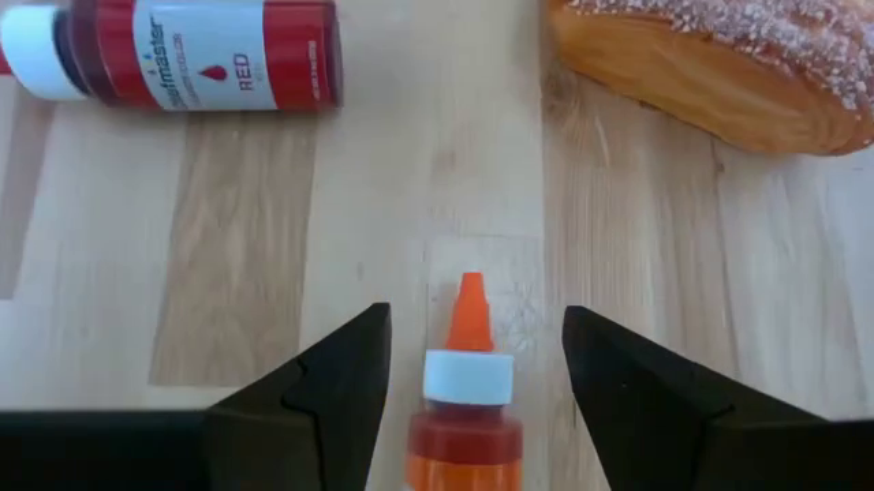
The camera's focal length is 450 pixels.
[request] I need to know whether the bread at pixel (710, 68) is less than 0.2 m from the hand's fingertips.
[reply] yep
